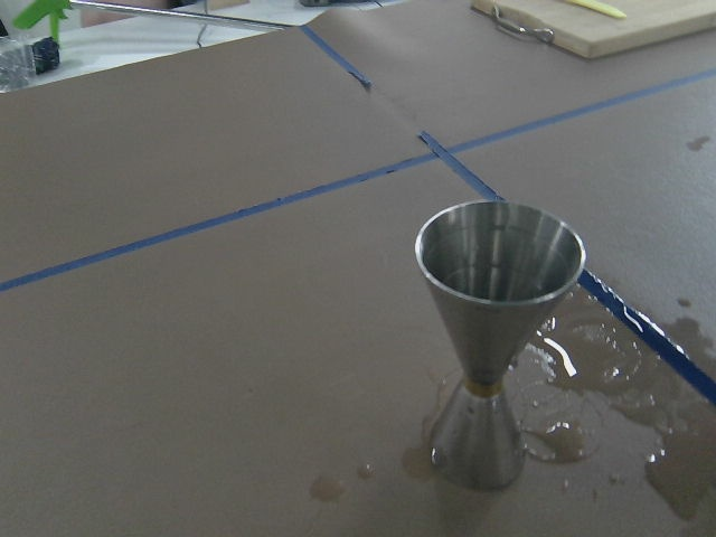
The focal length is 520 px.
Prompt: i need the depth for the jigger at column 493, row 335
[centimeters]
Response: 15.7 centimeters.

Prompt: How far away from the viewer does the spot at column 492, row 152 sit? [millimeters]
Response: 410 millimeters.

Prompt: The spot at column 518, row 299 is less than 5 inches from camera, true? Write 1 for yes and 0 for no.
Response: 0

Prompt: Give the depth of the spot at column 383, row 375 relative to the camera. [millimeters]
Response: 265 millimeters.

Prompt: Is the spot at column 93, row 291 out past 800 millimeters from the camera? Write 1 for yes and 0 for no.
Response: 0

